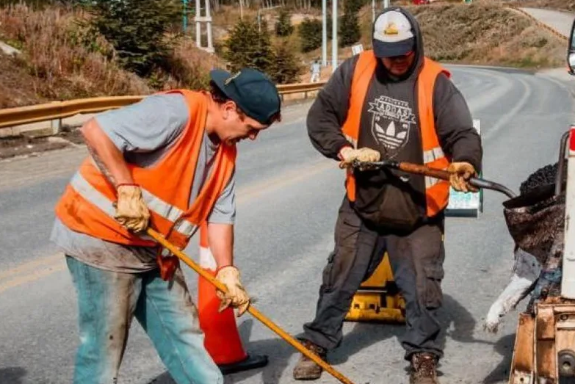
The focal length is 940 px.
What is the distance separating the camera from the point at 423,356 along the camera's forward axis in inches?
183

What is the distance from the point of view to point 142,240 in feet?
11.9

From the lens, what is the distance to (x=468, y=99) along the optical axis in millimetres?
27599

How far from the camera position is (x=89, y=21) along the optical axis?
905 inches

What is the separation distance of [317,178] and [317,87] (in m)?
16.7

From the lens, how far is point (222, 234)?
13.1 ft

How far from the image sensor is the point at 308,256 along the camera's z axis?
7.36m

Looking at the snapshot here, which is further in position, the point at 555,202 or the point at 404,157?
the point at 404,157

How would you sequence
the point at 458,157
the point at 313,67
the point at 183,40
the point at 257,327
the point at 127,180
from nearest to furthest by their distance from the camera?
the point at 127,180 < the point at 458,157 < the point at 257,327 < the point at 183,40 < the point at 313,67

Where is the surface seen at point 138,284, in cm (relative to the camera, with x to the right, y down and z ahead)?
(-59, 37, 377)

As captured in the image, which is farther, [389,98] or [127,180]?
[389,98]

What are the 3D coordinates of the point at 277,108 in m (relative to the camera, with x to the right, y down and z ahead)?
(-0.04, -0.33, 3.70)

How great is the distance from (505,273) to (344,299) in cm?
233

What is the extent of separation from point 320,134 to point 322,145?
5cm

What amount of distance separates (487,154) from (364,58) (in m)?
9.12

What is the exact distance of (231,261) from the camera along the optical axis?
3868 mm

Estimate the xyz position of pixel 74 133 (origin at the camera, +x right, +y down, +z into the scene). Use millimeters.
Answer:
(-3535, -967, 15838)

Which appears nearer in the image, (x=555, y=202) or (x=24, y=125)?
(x=555, y=202)

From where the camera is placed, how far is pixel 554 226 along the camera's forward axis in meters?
3.82

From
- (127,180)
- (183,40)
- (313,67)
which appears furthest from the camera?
(313,67)

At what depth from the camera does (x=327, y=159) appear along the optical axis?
1313 centimetres

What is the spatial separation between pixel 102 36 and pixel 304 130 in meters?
8.11

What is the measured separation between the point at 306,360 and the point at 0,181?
277 inches
